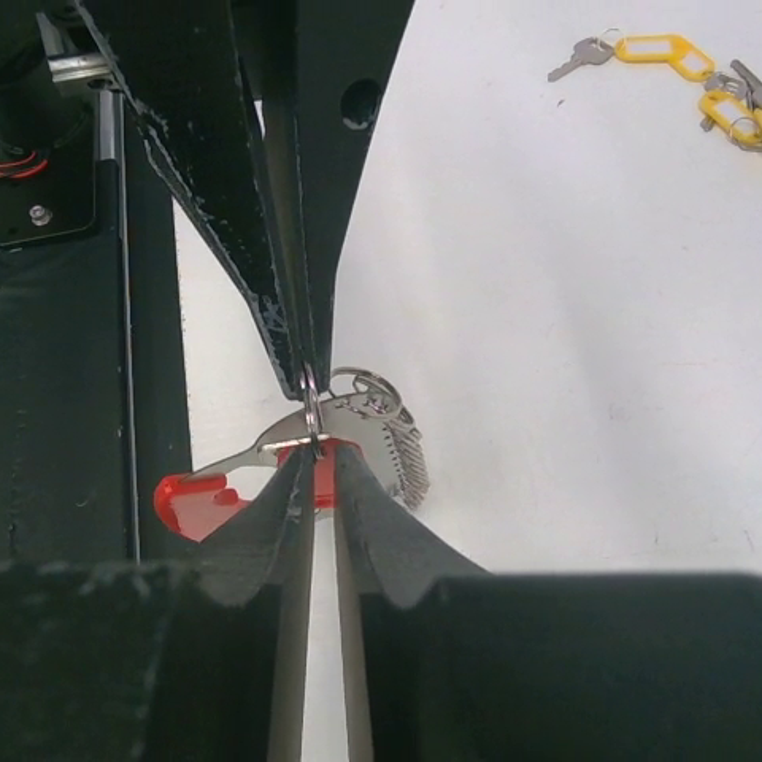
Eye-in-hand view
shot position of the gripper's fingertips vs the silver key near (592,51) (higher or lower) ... Lower.
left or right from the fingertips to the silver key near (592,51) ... Right.
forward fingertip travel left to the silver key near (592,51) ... 379 millimetres.
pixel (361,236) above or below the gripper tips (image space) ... Above.
